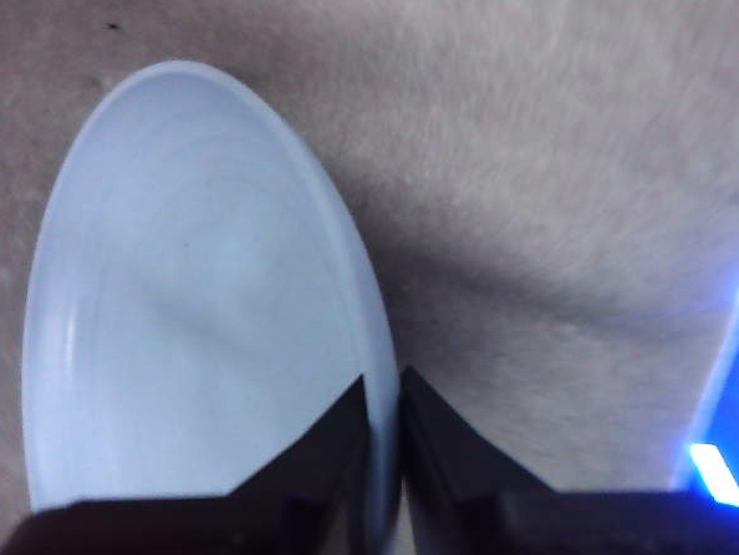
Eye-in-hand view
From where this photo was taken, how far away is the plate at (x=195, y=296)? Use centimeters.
20.6
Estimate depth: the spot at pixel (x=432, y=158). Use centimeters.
20.6
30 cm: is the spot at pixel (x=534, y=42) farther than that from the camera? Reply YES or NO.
NO
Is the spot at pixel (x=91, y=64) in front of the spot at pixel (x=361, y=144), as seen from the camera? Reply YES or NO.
NO
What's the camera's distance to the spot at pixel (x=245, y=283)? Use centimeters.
19.0
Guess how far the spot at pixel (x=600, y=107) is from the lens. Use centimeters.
19.1
